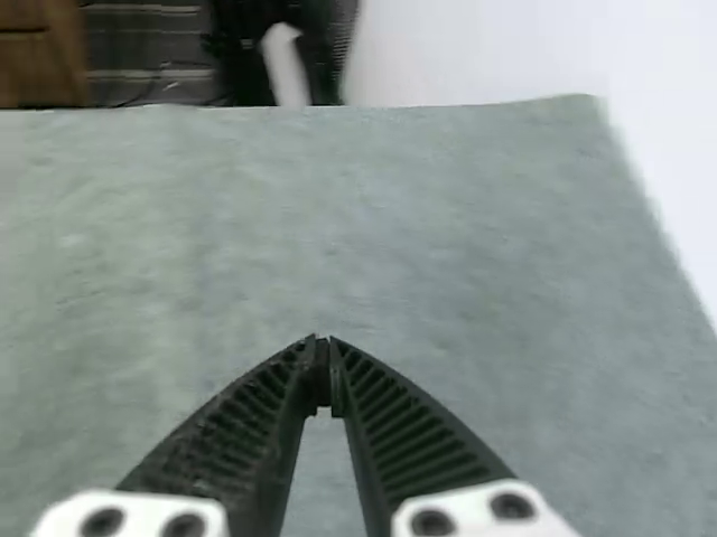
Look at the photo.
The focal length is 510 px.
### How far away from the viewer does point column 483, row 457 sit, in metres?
0.089 m

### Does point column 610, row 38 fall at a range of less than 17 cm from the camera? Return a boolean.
false

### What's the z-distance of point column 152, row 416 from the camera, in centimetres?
29.7 cm

